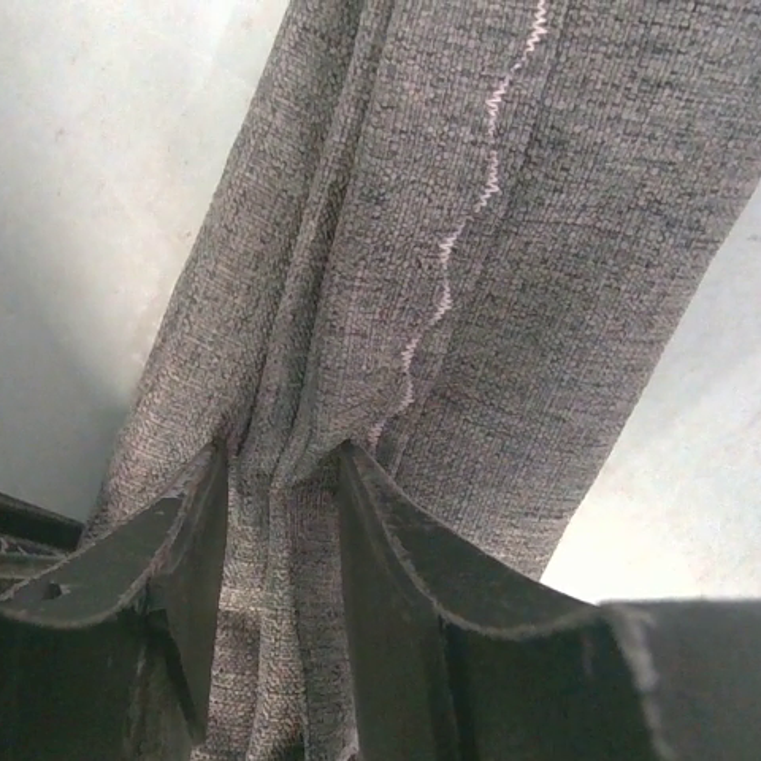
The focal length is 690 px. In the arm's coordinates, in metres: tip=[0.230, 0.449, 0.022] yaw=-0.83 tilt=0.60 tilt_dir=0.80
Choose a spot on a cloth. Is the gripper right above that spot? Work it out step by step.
Cloth: at (498, 159)
Spot straight below the gripper: (280, 458)
Error right in the image ≈ 0.038 m
Error up in the image ≈ 0.063 m
Image right, in the arm's axes = (cos(yaw), sin(yaw)) = (cos(-0.83), sin(-0.83)) = (0.675, -0.738)
Image up, in the arm's axes = (-sin(yaw), cos(yaw)) = (0.738, 0.675)
Move = error right × image right + error up × image up = 0.038 × (0.675, -0.738) + 0.063 × (0.738, 0.675) = (0.072, 0.014) m
Target = tip + move = (0.230, 0.449) + (0.072, 0.014) = (0.302, 0.463) m
Length of the move = √(0.072² + 0.014²) = 0.073 m
Lined up (within 0.02 m)? 0.073 ≥ 0.02, so no
